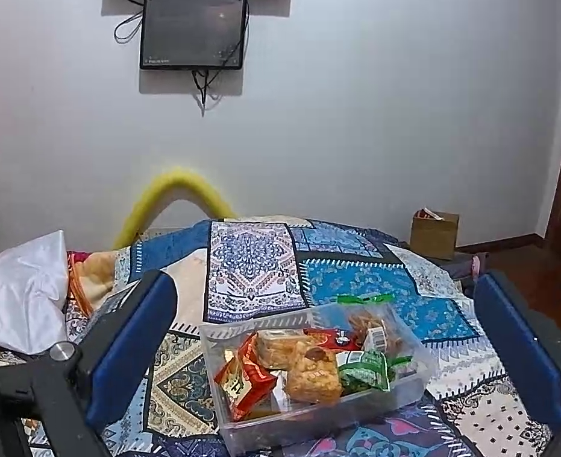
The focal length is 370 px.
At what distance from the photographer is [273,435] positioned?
35.9 centimetres

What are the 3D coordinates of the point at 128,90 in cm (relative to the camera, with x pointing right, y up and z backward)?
(-61.0, 50.7, -128.9)

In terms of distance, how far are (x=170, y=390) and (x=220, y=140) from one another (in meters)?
1.139

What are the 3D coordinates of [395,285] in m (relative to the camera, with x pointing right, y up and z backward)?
(0.215, -0.112, -0.677)

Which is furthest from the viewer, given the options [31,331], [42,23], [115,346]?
[42,23]

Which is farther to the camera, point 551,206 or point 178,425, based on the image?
point 551,206

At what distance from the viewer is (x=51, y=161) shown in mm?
1334

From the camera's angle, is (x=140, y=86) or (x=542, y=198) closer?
(x=140, y=86)

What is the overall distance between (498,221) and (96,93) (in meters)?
2.171

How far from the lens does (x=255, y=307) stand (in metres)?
0.606

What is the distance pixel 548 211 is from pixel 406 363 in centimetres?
213.9

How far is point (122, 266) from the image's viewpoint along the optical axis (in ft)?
2.601

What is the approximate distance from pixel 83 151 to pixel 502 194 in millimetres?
2144

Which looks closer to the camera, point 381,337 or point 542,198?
point 381,337

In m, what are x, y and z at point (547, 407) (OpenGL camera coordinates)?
(0.060, -0.046, -0.064)

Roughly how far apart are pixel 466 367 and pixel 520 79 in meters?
1.805

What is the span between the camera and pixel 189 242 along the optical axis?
75.7cm

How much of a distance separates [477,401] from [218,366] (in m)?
0.337

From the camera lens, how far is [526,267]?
1841mm

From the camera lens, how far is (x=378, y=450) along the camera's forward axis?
35.0 centimetres

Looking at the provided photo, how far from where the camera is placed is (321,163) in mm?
1557

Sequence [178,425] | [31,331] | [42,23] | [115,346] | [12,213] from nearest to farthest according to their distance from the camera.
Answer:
[115,346] → [178,425] → [31,331] → [42,23] → [12,213]

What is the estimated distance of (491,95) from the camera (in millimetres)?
1569
